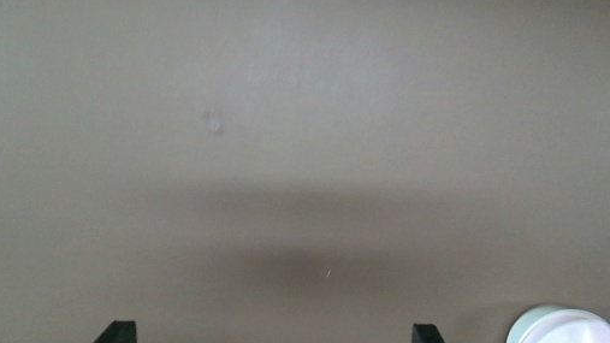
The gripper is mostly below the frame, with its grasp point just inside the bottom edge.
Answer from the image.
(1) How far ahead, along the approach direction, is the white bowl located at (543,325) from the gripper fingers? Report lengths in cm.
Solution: 31.8 cm along the approach axis.
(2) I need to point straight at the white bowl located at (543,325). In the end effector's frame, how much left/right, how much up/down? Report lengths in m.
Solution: Move the gripper 0.263 m right and 0.146 m down.
